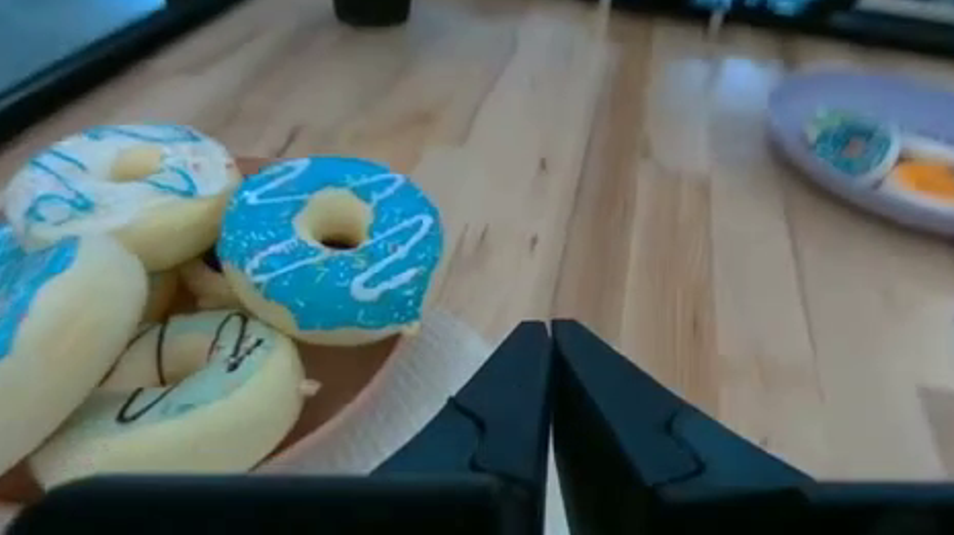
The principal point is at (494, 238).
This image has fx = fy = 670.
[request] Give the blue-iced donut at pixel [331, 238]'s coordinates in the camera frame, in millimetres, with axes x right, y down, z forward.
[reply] [-60, 0, 249]
